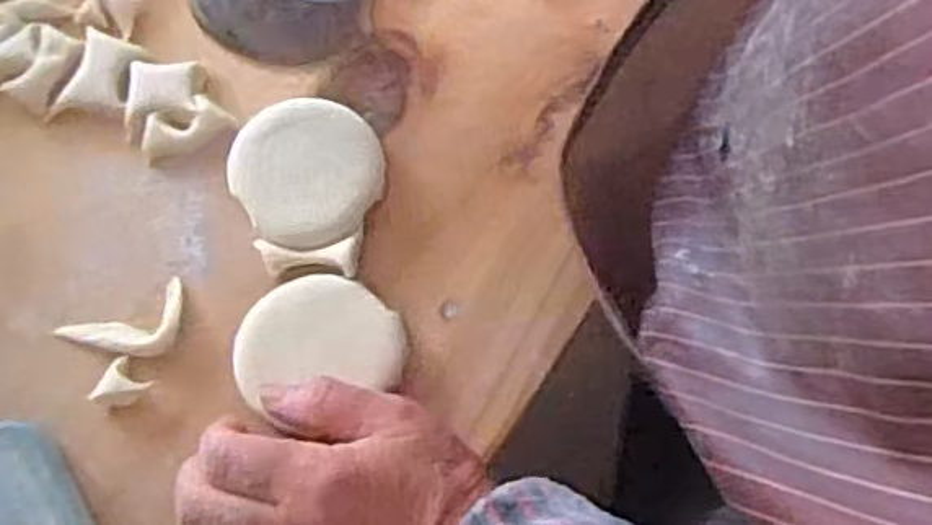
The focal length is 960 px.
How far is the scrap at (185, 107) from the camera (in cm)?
47.0
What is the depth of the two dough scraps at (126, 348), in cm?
44.3
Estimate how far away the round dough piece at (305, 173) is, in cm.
46.3
